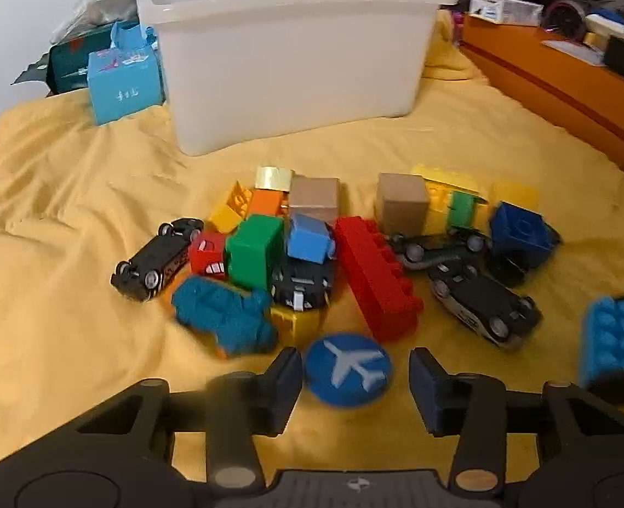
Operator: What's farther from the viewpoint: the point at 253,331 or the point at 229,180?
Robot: the point at 229,180
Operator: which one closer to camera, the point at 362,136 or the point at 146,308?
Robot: the point at 146,308
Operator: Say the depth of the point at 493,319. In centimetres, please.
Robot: 18.1 cm
